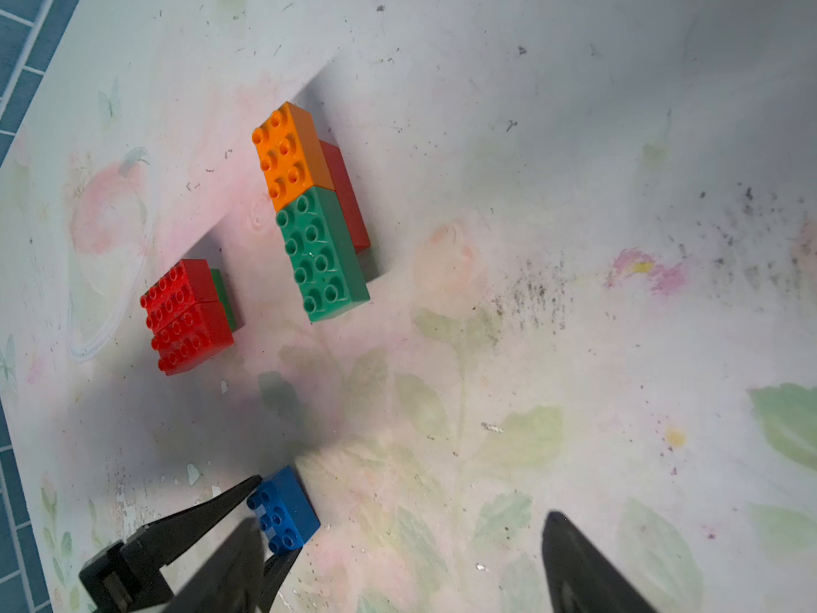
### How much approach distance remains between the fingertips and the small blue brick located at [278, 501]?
12.2 cm or so.

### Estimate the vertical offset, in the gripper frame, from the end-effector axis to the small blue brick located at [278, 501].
The gripper's vertical error to the small blue brick located at [278, 501], expressed in its own frame, is 14.4 cm down.

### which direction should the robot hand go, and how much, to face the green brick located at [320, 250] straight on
Needs 4.1 cm left and 1.9 cm up to point at the green brick located at [320, 250].

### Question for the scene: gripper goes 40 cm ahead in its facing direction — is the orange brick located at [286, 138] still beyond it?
Nope

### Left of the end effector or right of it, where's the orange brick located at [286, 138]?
Looks like left.

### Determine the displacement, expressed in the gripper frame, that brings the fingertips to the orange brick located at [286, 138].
Measured from the fingertips in gripper coordinates, the orange brick located at [286, 138] lies 6.1 cm left, 7.1 cm up and 17.0 cm forward.

